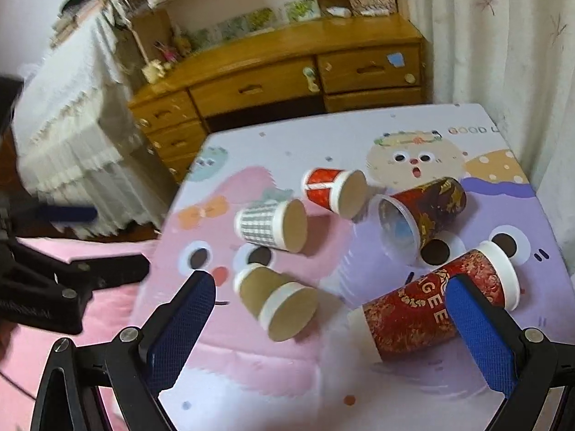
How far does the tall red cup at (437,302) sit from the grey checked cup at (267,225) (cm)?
about 24.2 cm
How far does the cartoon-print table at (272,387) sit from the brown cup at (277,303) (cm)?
about 11.9 cm
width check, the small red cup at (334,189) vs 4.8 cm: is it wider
yes
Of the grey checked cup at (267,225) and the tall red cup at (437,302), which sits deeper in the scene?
the grey checked cup
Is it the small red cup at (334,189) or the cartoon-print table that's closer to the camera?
the cartoon-print table
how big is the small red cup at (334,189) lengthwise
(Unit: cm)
about 10.5 cm
